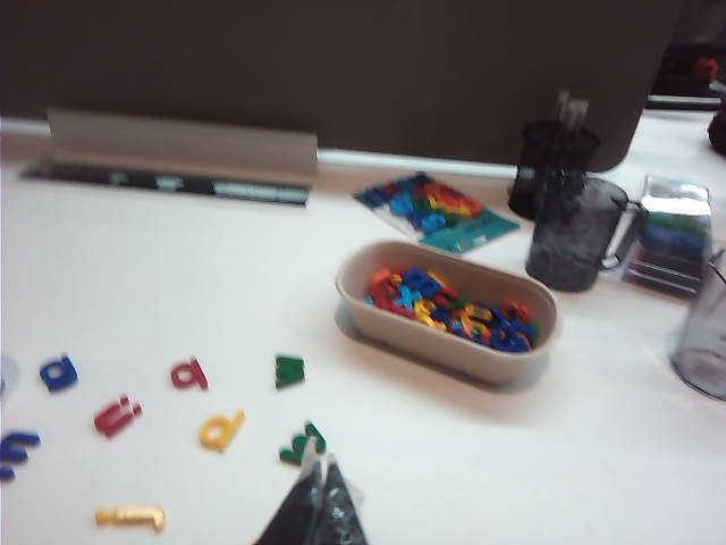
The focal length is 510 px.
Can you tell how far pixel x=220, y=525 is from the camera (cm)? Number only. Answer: 31.4
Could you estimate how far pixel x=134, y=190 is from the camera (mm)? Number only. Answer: 648
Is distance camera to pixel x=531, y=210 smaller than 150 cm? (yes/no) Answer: Yes.
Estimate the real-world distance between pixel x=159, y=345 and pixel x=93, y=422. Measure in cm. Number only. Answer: 8.2
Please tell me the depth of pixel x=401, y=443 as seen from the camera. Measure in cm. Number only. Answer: 36.9
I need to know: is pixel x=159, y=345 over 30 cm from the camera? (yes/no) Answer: Yes.
